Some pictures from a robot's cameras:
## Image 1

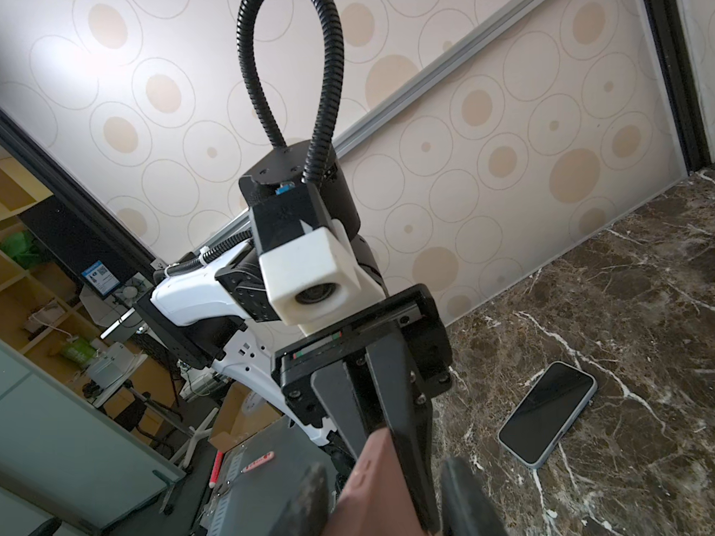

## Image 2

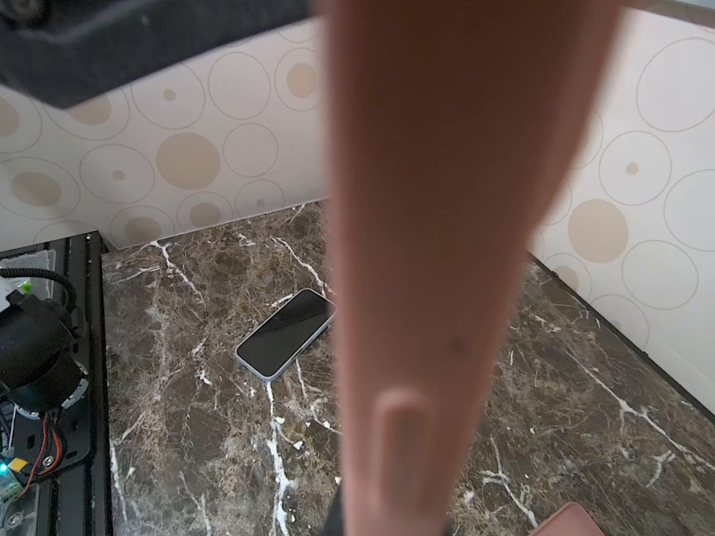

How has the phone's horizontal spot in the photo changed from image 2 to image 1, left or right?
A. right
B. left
A
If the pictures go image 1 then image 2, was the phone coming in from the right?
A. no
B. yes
B
